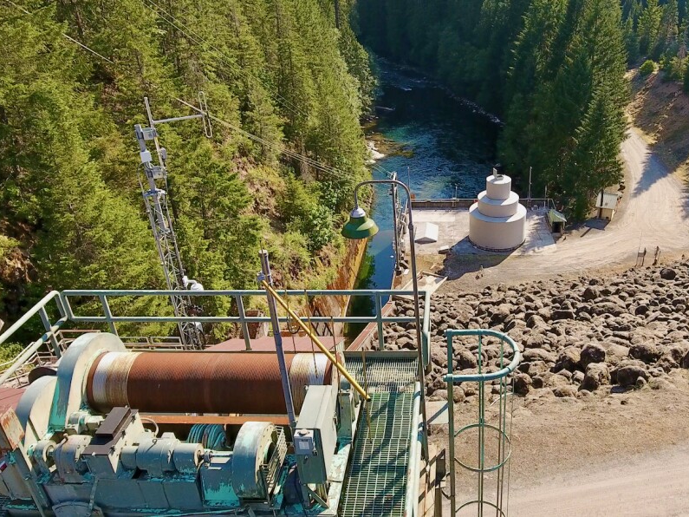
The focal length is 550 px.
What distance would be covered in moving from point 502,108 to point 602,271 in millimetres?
43072

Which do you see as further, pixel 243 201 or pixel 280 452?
pixel 243 201

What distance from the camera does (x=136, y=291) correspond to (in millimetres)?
11336

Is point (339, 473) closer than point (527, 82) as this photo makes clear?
Yes

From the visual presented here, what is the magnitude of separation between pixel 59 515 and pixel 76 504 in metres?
0.44

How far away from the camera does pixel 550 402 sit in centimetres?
1790

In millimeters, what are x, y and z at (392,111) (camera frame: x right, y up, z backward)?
(6912, 21289, -79713)

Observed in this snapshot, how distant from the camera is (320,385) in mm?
8432

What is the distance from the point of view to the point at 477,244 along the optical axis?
40.0m

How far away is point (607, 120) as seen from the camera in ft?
141

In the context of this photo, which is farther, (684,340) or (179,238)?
(179,238)

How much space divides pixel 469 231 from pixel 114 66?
26.3 metres

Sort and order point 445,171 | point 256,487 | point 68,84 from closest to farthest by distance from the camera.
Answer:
point 256,487, point 68,84, point 445,171

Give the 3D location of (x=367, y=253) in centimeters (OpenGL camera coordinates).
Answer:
(191, 40, -4665)

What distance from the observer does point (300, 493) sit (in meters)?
7.83

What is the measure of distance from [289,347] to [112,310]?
13.1 m

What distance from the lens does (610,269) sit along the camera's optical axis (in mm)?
35312

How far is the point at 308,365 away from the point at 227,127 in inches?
1287

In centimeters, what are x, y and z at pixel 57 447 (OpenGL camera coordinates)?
(-408, -268, -784)

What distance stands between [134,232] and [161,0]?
21.9 metres

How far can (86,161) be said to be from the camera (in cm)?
2080

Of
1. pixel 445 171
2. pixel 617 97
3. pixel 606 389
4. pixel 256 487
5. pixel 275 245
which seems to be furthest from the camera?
pixel 445 171

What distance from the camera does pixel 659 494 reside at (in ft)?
46.3
